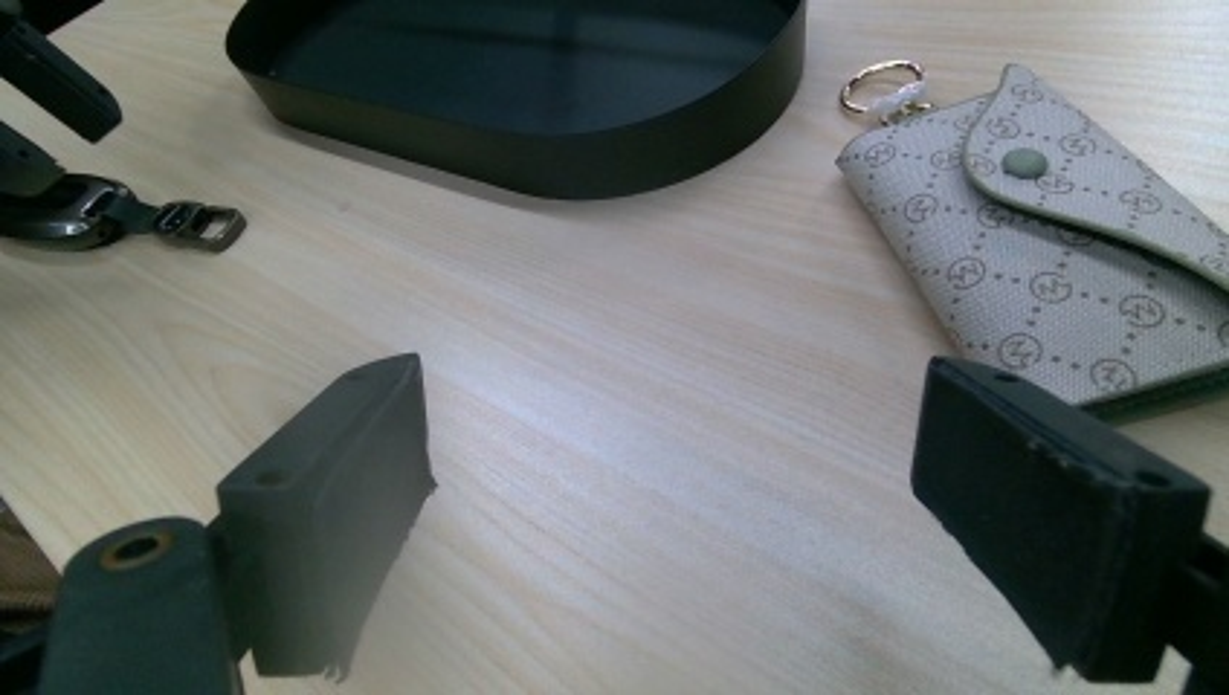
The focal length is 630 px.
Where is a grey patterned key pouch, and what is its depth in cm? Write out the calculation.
Pixel: (1065, 256)
Endpoints: (900, 125), (1202, 387)
Apparent size = √((1202 - 900)² + (387 - 125)²) = 400 px
Physical size ≈ 10.1 cm
Depth = focal length · physical size / apparent size = 630 · 10.1 / 400 = 15.9 cm
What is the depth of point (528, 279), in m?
0.21
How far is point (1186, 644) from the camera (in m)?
0.06
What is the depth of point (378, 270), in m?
0.23
